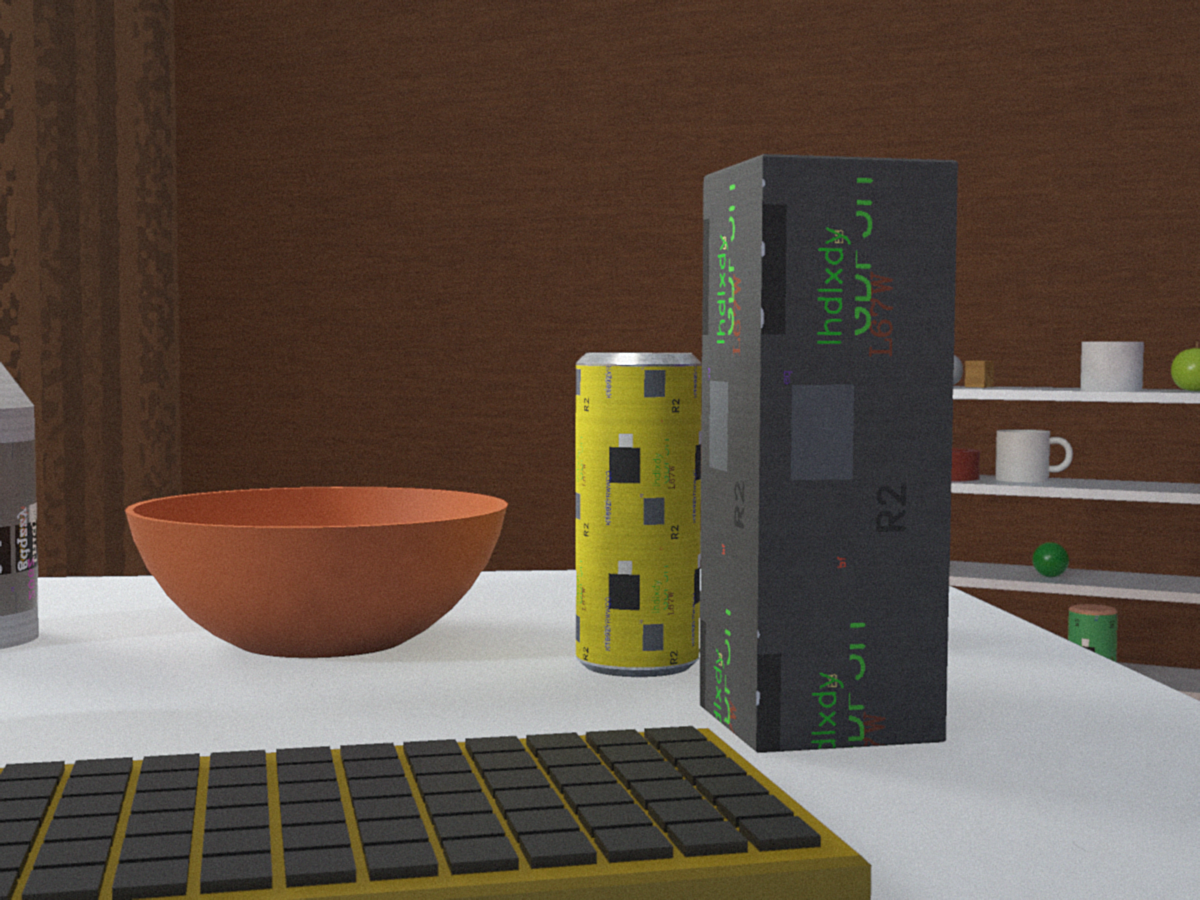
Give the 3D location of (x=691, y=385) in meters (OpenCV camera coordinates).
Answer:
(0.038, -0.027, 0.629)

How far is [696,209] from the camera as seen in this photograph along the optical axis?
169.49 inches

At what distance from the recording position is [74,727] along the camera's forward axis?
546 millimetres

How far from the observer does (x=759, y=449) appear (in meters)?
0.507

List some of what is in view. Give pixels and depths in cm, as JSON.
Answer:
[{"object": "box", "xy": [827, 450], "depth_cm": 51.2}, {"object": "bowl", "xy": [319, 566], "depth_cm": 62.2}]

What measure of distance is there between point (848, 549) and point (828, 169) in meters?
0.128

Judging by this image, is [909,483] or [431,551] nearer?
[909,483]

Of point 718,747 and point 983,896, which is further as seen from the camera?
point 718,747

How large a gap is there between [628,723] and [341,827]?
0.189 m

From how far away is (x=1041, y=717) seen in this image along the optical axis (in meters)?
0.567

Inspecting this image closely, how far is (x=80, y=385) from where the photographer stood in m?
4.745

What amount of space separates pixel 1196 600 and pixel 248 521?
6.218 feet

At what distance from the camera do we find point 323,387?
16.072ft

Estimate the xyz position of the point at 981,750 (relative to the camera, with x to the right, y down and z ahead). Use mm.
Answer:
(130, 103, 520)

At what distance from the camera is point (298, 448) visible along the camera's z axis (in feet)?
16.262

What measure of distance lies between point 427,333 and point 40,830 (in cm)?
437.0

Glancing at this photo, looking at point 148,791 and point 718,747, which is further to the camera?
point 718,747

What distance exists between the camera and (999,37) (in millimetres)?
3915
